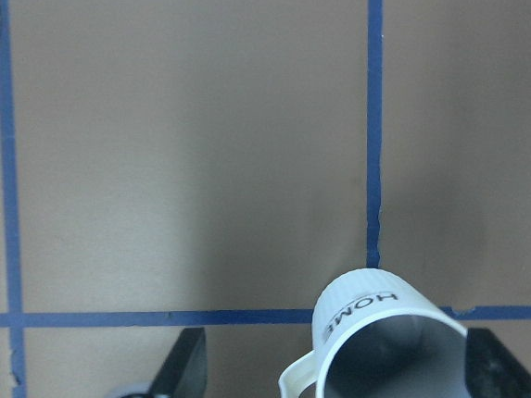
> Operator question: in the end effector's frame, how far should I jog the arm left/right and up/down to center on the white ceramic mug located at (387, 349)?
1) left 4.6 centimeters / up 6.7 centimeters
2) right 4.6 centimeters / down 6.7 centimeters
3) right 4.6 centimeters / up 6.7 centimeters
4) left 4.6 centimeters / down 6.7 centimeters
2)
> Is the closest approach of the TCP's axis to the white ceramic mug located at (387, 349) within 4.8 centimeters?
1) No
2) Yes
1)
